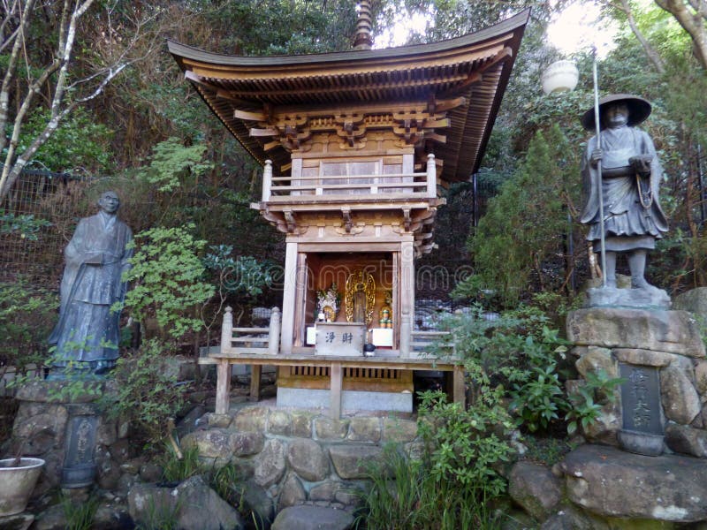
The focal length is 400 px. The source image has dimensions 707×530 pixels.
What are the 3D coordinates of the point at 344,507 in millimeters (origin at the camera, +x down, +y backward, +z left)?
(3311, -5449, 127)

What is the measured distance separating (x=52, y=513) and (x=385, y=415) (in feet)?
14.9

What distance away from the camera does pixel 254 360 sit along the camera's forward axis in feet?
20.9

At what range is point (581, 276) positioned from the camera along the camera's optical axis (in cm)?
941

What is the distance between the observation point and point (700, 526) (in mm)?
3375

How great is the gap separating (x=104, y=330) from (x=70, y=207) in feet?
9.70

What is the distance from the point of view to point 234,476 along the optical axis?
18.5 feet

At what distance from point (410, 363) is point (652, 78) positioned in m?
8.22

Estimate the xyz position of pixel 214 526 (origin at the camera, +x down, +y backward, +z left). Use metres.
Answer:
(3.19, -4.88, 1.70)

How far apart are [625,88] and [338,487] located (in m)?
10.4

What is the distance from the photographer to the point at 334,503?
18.2 feet

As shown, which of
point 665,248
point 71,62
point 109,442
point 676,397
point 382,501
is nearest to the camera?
point 676,397

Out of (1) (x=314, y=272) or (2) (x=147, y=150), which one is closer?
(1) (x=314, y=272)

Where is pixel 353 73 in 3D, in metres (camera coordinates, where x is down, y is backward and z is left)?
(-3.08, -6.43, -0.01)

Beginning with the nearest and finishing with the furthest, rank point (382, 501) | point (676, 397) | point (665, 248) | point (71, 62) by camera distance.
point (676, 397), point (382, 501), point (665, 248), point (71, 62)

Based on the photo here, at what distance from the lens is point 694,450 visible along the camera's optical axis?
3.67 metres

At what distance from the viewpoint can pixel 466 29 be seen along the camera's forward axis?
13.7 meters

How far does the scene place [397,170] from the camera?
7.45m

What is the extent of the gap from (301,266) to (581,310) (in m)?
4.46

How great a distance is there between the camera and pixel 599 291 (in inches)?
175

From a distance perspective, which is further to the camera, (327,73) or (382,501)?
(327,73)

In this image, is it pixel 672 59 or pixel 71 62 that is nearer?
pixel 672 59

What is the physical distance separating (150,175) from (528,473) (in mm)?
8412
